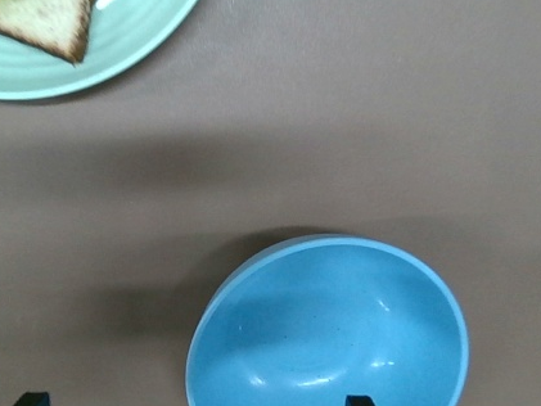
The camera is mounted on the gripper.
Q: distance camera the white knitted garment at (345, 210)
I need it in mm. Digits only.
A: No white knitted garment visible.
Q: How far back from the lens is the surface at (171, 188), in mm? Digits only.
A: 254
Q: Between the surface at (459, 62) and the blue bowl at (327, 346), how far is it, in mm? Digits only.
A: 166
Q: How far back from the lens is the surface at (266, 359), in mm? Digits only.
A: 274
